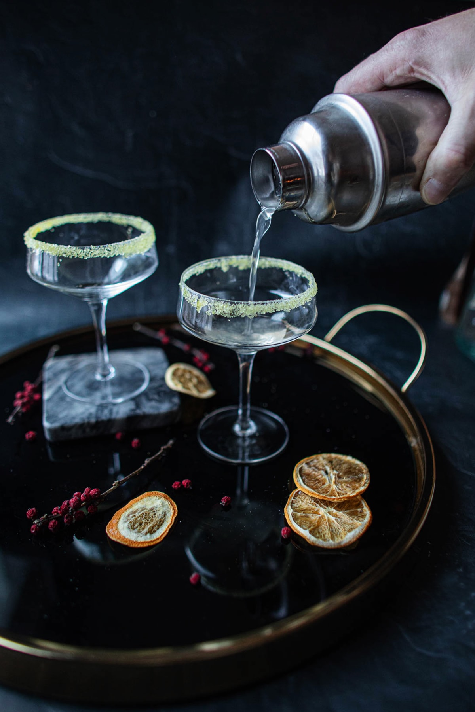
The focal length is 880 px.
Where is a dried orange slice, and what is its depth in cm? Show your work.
Location: (327, 519)
Opposite edges: (284, 513), (369, 525)
Size in the image = √((369 - 284)² + (525 - 513)²) = 86 px
True size ≈ 5.4 cm
Depth = focal length · true size / size in the image = 880 · 5.4 / 86 = 55.3 cm
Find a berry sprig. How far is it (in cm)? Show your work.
Location: (83, 501)
Opposite edges: (31, 531), (173, 443)
Size in the image = √((173 - 31)² + (531 - 443)²) = 167 px
True size ≈ 10.8 cm
Depth = focal length · true size / size in the image = 880 · 10.8 / 167 = 56.9 cm
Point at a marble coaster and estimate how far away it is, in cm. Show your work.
Location: (107, 415)
Opposite edges: (42, 408), (177, 394)
Size in the image = √((177 - 42)² + (408 - 394)²) = 136 px
True size ≈ 10.0 cm
Depth = focal length · true size / size in the image = 880 · 10.0 / 136 = 64.7 cm
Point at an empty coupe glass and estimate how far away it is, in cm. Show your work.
Location: (94, 281)
Opposite edges: (84, 213), (111, 402)
Size in the image = √((111 - 84)² + (402 - 213)²) = 191 px
True size ≈ 14.7 cm
Depth = focal length · true size / size in the image = 880 · 14.7 / 191 = 67.7 cm
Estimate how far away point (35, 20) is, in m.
0.87
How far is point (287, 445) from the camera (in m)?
0.64
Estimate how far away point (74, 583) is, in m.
0.53
